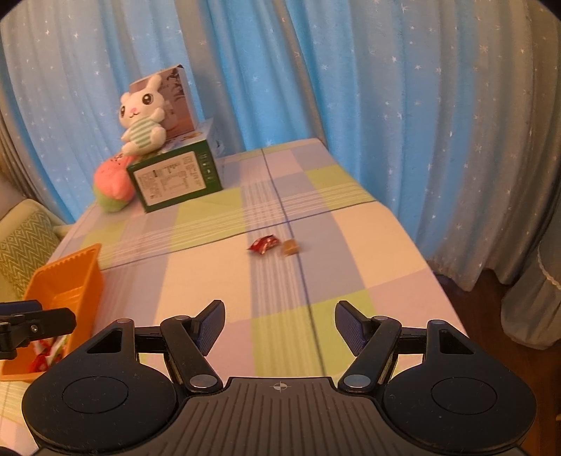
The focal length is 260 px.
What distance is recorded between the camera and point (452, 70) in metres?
0.550

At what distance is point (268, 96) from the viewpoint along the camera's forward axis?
771mm

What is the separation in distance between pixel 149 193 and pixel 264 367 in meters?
0.479

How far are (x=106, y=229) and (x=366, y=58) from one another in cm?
87.0

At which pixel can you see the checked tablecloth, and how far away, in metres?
(351, 246), 0.382 metres

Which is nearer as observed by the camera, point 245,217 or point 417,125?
point 245,217

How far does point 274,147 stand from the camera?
2.468ft

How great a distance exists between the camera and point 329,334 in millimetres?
282

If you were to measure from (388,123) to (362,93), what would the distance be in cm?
12.5

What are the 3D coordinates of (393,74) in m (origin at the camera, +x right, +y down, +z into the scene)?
(0.329, -0.486, 0.594)

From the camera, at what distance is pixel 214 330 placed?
0.110m

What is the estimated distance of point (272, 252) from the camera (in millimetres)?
403

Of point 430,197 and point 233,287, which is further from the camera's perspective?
point 430,197

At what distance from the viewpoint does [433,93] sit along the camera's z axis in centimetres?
63.3

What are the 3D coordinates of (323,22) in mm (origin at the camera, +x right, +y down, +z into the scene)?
(125, -629, 549)

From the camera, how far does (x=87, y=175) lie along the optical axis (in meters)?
1.025

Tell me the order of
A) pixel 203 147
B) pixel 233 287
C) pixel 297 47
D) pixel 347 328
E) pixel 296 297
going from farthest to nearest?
1. pixel 297 47
2. pixel 203 147
3. pixel 233 287
4. pixel 296 297
5. pixel 347 328

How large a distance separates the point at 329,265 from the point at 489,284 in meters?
1.246
